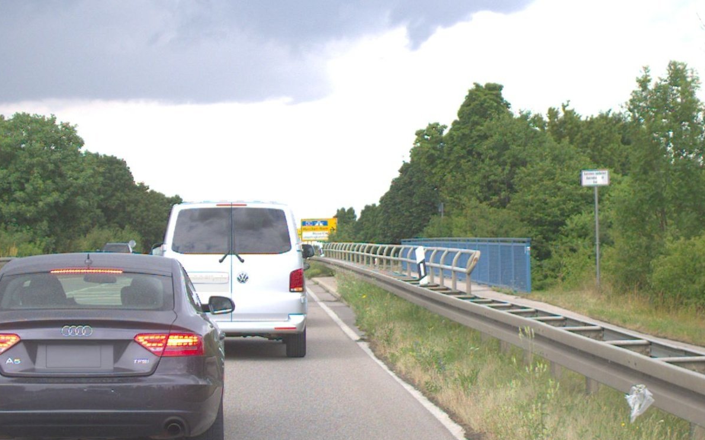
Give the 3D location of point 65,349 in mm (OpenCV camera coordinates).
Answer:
(-1752, 783, 12336)

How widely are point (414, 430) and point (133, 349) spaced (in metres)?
4.02

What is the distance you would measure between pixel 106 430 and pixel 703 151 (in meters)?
29.0

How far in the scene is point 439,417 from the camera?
16838mm

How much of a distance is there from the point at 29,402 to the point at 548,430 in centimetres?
366

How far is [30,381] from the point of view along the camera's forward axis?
1230 cm

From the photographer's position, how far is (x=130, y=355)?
1228 cm

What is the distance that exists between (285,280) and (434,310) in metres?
5.19

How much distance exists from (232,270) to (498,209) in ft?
171

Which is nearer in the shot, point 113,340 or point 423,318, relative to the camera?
point 113,340

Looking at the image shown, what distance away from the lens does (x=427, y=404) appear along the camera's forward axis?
60.0ft

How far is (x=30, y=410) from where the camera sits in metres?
12.3

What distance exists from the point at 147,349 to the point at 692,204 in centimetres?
2824

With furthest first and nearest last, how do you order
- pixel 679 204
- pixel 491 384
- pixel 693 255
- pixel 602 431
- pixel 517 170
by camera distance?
1. pixel 517 170
2. pixel 679 204
3. pixel 693 255
4. pixel 491 384
5. pixel 602 431

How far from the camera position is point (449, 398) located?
18.4m

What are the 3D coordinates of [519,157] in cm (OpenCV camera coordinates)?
(648, -240, 7942)

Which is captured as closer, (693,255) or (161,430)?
(161,430)

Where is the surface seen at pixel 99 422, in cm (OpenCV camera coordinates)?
(-154, 123, 1234)

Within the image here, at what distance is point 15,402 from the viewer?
1230 cm

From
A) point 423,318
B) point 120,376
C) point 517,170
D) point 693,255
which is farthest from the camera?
point 517,170

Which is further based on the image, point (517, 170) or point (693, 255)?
point (517, 170)

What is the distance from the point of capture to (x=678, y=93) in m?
40.4

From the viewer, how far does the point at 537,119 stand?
79698 millimetres
